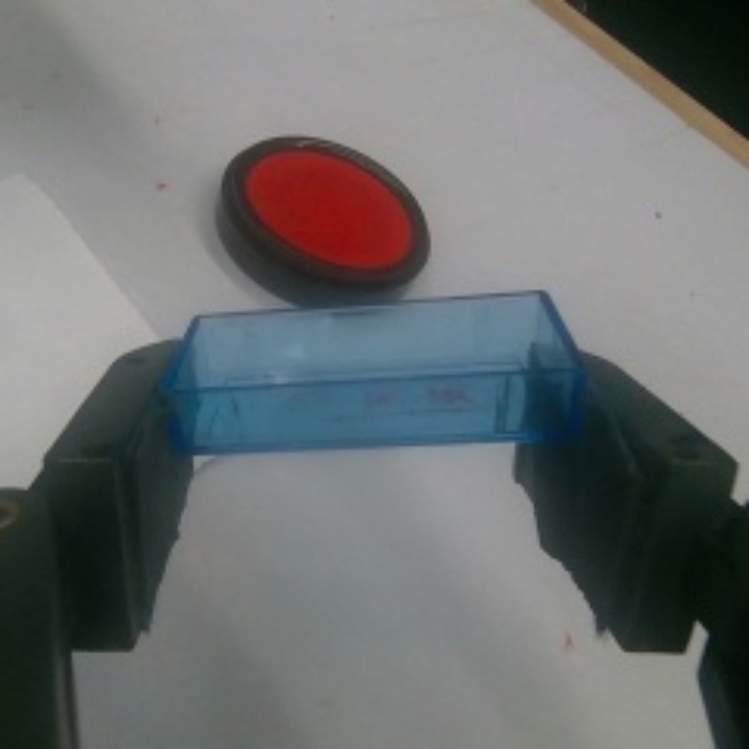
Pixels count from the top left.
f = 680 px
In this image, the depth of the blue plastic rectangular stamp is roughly 8.8 centimetres.
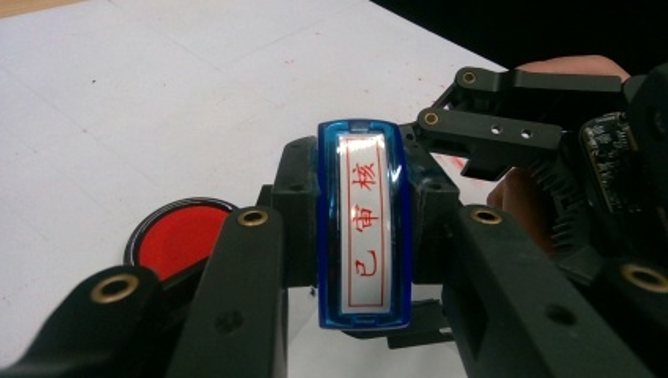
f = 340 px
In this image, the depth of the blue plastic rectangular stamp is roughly 8.7 centimetres.
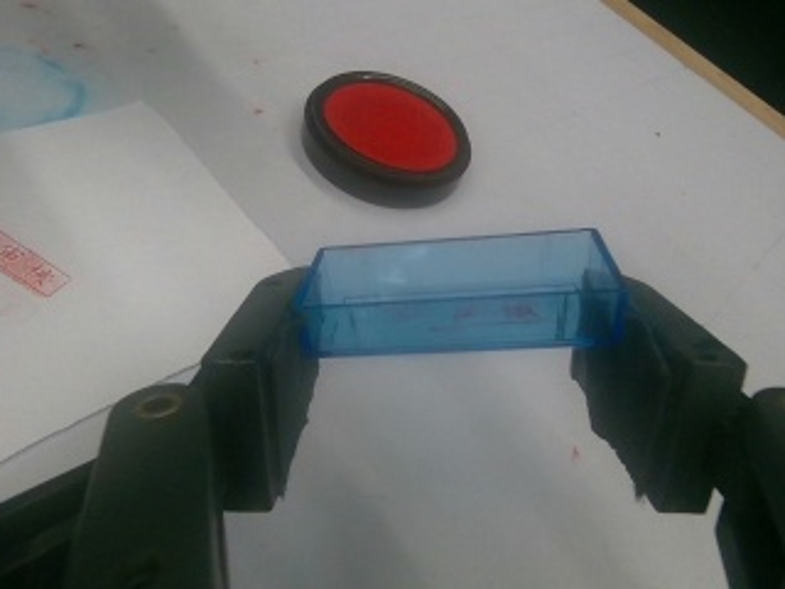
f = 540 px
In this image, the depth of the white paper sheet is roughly 13.3 centimetres.
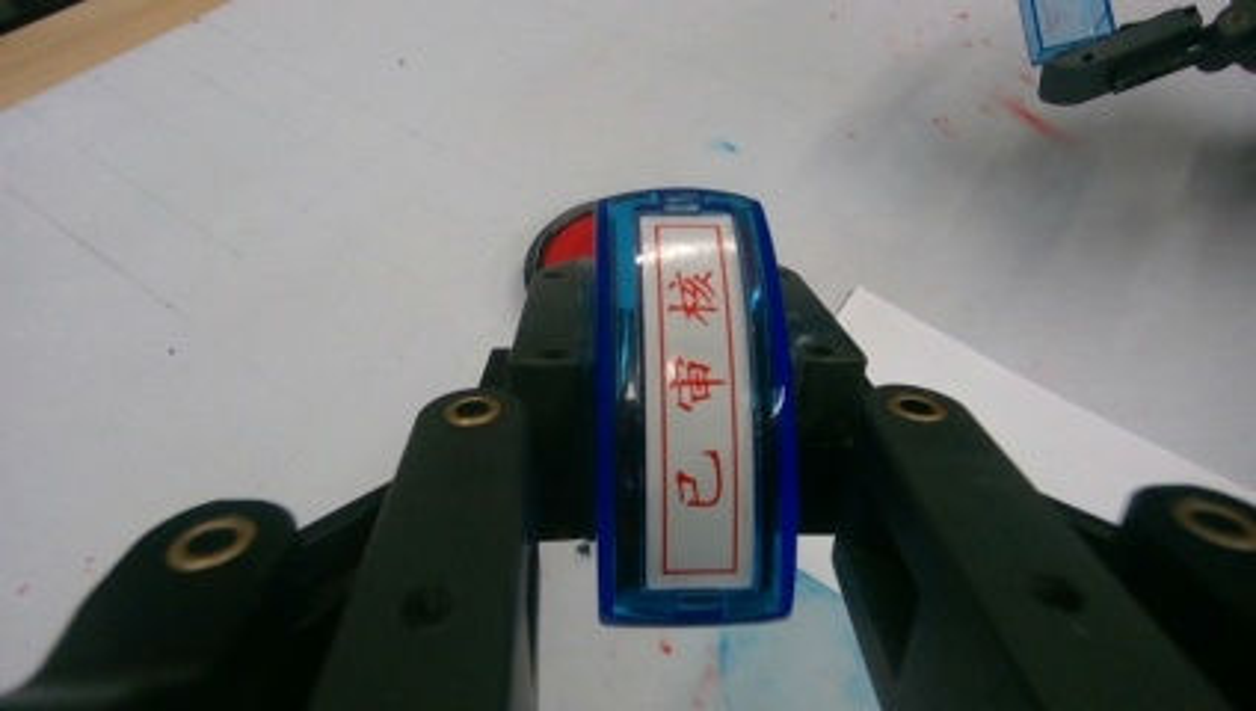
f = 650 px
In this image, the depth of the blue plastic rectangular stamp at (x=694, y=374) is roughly 8.3 centimetres.
